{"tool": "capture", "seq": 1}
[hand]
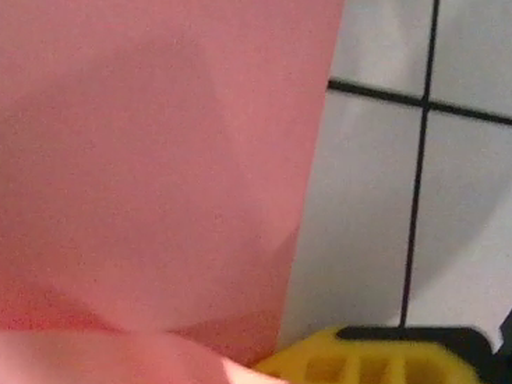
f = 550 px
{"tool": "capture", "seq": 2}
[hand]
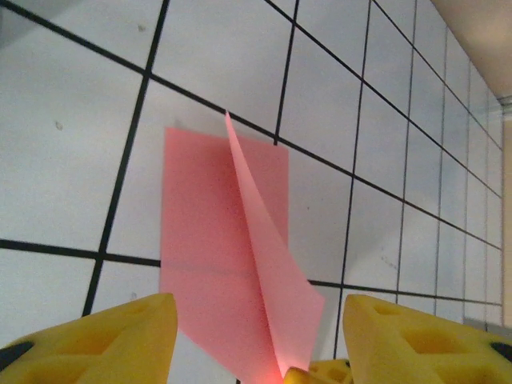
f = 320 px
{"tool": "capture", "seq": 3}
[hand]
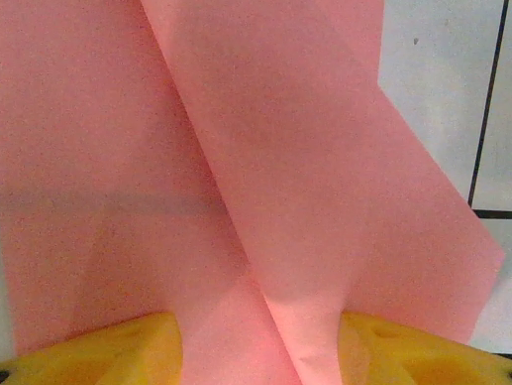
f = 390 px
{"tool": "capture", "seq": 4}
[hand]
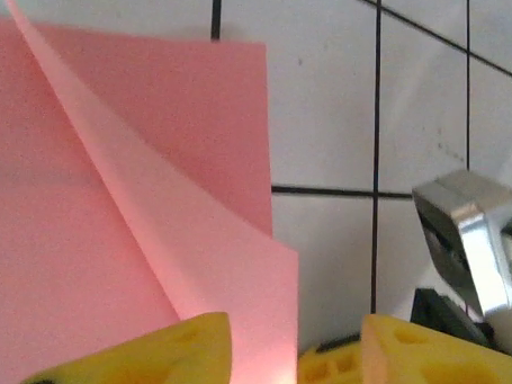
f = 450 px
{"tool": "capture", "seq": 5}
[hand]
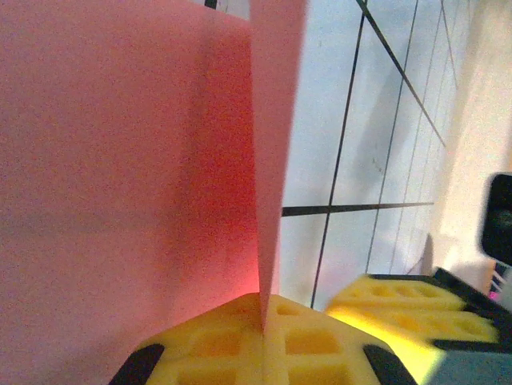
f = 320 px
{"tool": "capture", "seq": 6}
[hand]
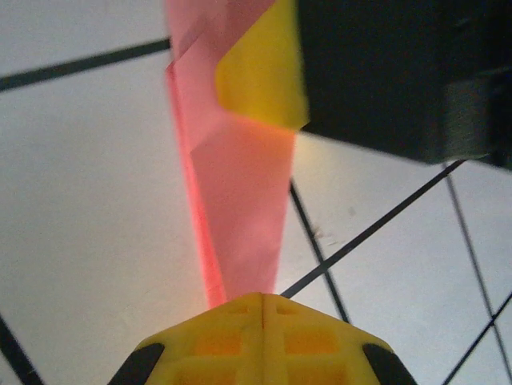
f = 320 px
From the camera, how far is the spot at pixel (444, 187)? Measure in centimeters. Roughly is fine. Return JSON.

{"value_cm": 18}

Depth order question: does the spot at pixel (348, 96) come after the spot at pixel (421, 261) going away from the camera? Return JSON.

{"value": false}

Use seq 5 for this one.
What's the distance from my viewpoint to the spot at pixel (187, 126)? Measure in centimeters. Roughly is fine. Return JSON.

{"value_cm": 8}

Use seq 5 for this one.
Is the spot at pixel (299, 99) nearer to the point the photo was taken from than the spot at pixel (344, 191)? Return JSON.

{"value": true}

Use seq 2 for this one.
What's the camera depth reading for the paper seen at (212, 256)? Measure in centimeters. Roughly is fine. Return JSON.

{"value_cm": 19}

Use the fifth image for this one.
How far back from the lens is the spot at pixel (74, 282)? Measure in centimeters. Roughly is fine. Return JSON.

{"value_cm": 6}

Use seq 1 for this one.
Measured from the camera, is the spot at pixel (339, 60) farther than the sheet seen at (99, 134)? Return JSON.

{"value": true}

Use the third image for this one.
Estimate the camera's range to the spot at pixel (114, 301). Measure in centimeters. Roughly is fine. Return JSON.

{"value_cm": 8}

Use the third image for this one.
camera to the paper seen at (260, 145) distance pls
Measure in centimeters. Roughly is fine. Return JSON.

{"value_cm": 10}

